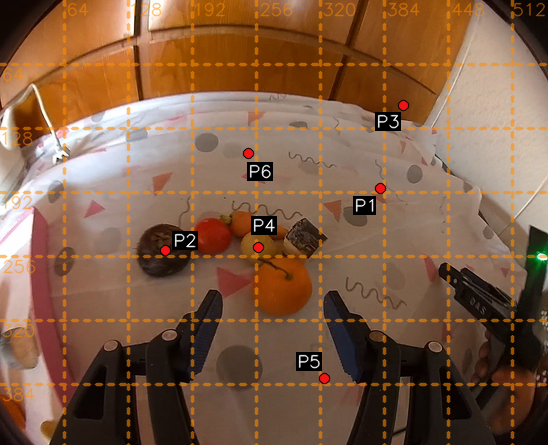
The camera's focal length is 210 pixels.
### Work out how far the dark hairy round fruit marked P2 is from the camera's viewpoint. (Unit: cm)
13.6

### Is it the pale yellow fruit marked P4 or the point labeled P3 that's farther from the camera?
point labeled P3

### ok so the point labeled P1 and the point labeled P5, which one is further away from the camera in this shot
point labeled P1

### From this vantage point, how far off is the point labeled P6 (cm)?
24.6

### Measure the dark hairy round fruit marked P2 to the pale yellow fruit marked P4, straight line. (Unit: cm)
6.8

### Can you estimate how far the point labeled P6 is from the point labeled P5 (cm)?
24.8

